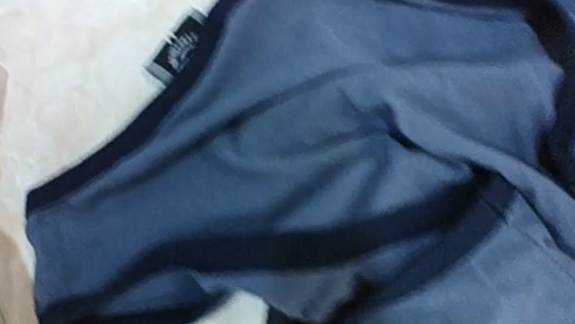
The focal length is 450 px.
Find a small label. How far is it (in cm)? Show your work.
Pixel: (176, 52)
Edge pixels: (157, 77), (203, 16)
Span in pixels = √((203 − 157)² + (77 − 16)²) = 76 px
Real span ≈ 3.9 cm
Distance = focal length × real span ÷ span in pixels = 450 × 3.9 ÷ 76 = 23.1 cm
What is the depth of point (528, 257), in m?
0.167
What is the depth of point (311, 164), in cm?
19.0
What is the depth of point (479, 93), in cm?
17.1
